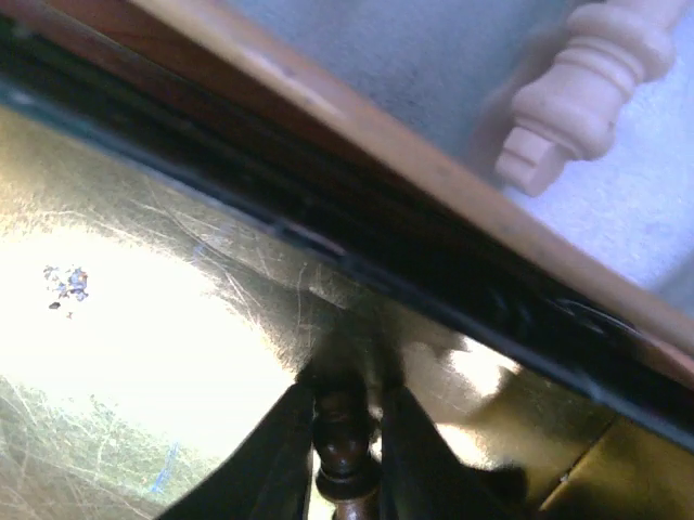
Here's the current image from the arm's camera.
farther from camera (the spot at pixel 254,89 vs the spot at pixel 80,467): The spot at pixel 80,467
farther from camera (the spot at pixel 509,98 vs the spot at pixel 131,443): The spot at pixel 131,443
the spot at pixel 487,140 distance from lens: 8.0cm
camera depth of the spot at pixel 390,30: 7.4cm
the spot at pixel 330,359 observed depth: 9.2cm
